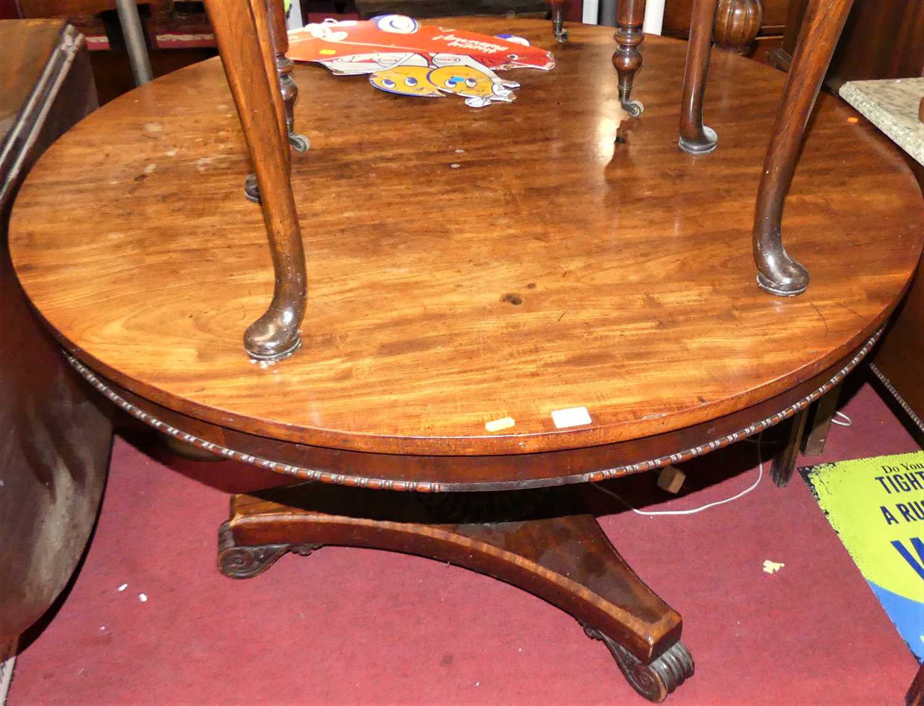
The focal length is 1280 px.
Side to side, the width of the carved scroll foot at pixel x=652, y=672 is about 0.10 m.
The distance between the camera and the carved scroll foot at pixel x=652, y=672 comes out to 1.98 m.
The depth at the cartoon character cutout at pixel x=446, y=80 is 2.10 m.
In real life, the cartoon character cutout at pixel x=446, y=80 is about 0.24 m long.
